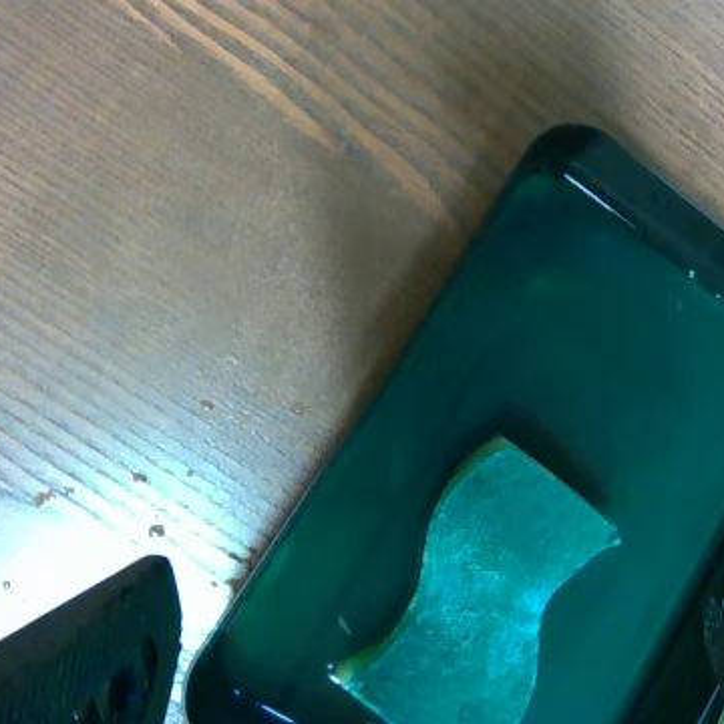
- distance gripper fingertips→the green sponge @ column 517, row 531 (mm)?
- Distance is 167 millimeters.
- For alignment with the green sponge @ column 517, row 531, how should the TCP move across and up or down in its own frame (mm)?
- Shift 29 millimeters to the right and 100 millimeters down.
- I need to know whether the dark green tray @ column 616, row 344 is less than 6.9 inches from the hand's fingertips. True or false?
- false
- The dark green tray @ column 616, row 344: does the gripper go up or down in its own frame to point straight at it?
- Shift down.
